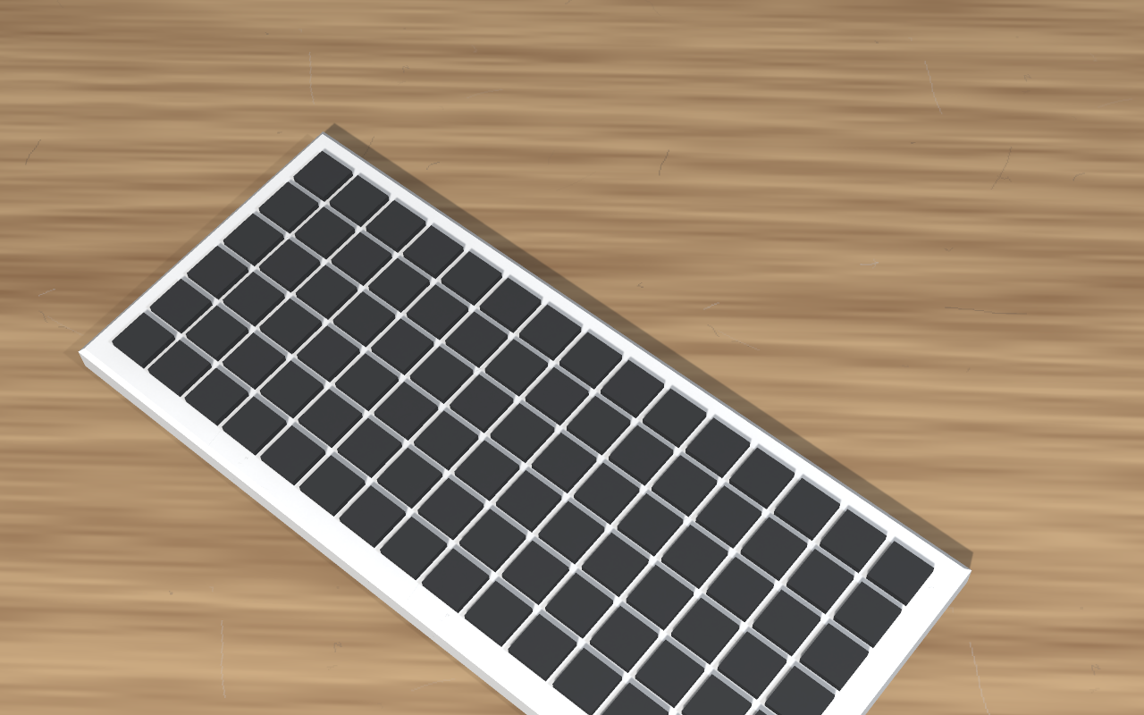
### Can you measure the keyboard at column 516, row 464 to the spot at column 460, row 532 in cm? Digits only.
3.1

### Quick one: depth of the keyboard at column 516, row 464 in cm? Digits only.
61.9

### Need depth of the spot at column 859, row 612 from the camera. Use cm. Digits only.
58.7

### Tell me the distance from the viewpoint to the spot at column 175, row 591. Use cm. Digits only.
61.6

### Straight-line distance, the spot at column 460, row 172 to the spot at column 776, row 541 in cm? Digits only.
20.5

